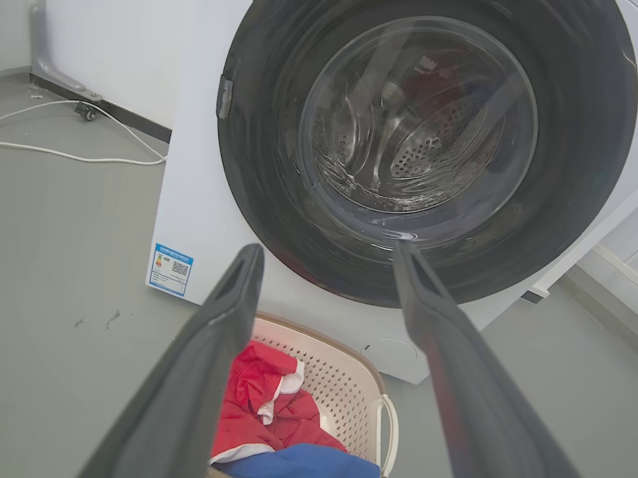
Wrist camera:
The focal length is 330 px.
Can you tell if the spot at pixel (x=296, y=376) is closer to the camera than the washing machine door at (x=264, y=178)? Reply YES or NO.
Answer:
NO
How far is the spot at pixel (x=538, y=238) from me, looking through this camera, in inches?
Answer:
That's 16.5 inches.
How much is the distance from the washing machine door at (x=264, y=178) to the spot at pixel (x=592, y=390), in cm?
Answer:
I get 125.9 centimetres.
